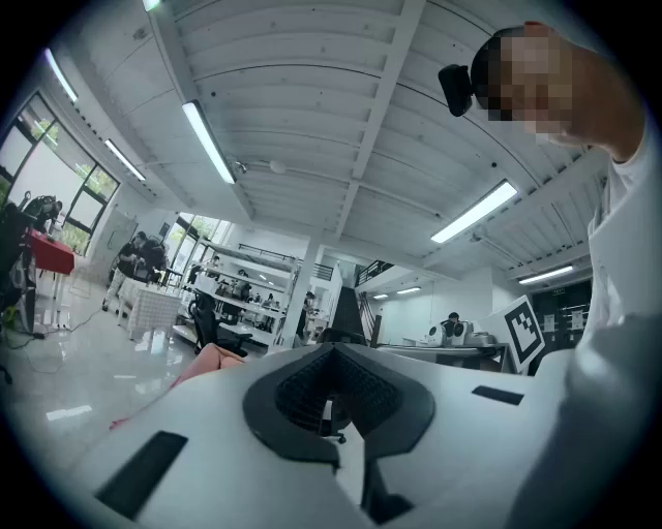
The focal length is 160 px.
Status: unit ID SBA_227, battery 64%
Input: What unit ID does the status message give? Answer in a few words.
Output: SBA_227
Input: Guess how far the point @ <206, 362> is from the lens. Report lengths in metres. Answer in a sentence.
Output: In this image, the depth of the point @ <206, 362> is roughly 0.64 metres.
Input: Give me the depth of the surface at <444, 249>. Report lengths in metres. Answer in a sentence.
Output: Judging by eye, the surface at <444, 249> is 2.64 metres from the camera.
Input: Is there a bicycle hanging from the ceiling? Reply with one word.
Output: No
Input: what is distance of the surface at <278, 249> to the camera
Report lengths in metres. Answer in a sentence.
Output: The depth of the surface at <278, 249> is 7.28 metres.
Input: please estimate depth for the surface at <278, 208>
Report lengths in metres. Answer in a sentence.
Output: Seen from the camera, the surface at <278, 208> lies at a depth of 2.84 metres.
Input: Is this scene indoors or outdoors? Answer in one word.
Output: Indoors
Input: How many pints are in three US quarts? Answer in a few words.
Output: Six pints
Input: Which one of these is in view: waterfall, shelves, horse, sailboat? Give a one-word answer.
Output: Shelves
